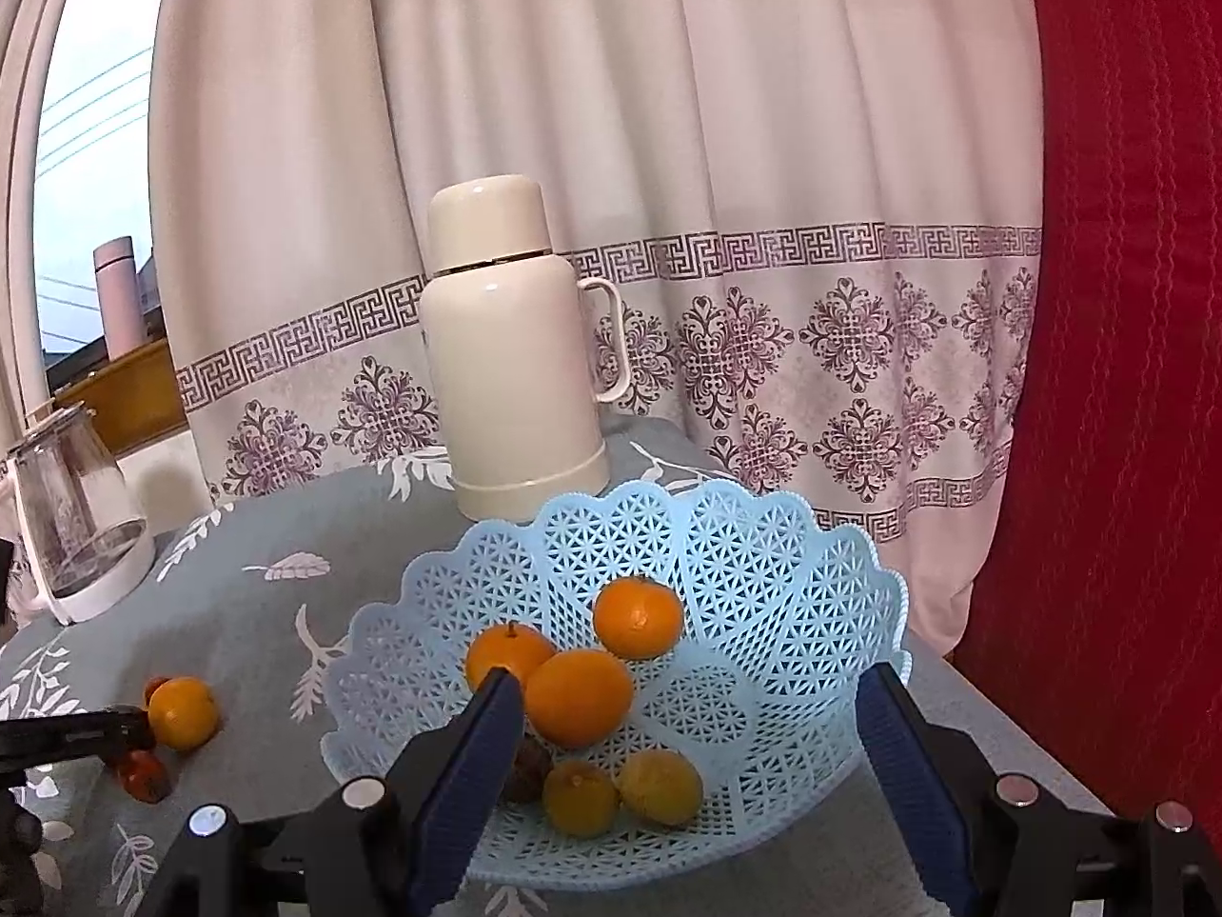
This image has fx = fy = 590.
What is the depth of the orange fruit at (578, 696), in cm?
22.1
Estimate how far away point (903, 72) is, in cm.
60.4
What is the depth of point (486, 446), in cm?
39.3
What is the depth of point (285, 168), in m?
0.433
